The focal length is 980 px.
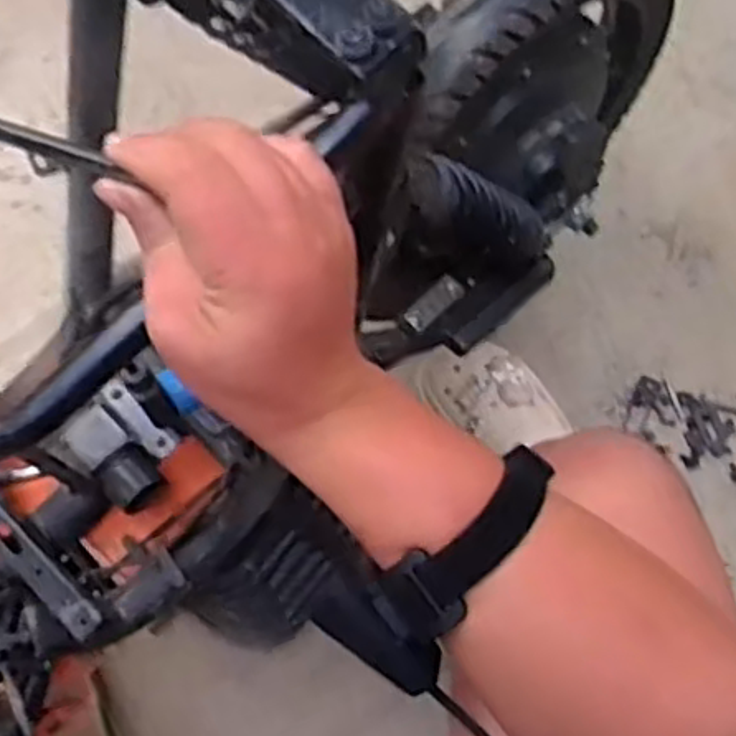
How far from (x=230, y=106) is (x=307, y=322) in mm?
873

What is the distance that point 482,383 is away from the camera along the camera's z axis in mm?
973

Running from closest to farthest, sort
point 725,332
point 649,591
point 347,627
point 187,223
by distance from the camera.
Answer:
point 187,223
point 649,591
point 347,627
point 725,332

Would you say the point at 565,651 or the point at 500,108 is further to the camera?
the point at 500,108

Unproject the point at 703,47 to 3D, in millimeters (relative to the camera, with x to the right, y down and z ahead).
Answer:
(374, -356, 1095)

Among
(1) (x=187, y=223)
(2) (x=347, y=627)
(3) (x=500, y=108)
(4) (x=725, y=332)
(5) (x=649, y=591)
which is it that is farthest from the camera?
(4) (x=725, y=332)

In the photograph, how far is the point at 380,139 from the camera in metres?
0.45

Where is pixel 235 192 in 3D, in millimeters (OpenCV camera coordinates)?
(-46, -61, 353)

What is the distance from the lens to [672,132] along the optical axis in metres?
1.11

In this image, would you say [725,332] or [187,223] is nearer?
[187,223]

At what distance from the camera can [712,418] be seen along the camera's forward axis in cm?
100.5

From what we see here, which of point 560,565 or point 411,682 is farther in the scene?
point 411,682

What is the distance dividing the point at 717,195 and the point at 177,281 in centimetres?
86.0

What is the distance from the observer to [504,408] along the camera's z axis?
95.7 cm

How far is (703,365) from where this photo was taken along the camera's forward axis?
1.02 metres

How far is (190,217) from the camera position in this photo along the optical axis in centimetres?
35.3

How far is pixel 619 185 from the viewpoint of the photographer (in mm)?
1076

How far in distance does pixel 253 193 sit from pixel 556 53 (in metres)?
0.47

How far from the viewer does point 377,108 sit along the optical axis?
424 mm

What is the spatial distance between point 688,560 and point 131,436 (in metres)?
0.41

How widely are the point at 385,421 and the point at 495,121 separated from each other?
40.9 centimetres

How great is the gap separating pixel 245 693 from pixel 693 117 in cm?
79.6

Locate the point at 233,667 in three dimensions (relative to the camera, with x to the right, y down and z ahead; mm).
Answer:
(-138, 307, 993)
